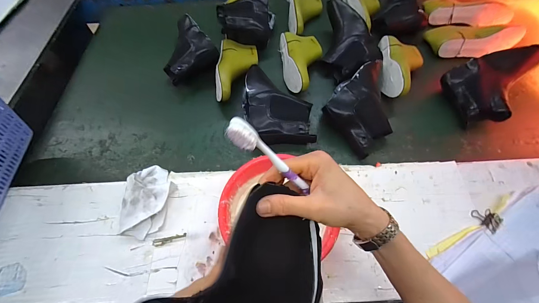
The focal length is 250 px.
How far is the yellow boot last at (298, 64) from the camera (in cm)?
67.0
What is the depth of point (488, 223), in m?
0.434
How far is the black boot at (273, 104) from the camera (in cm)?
60.4
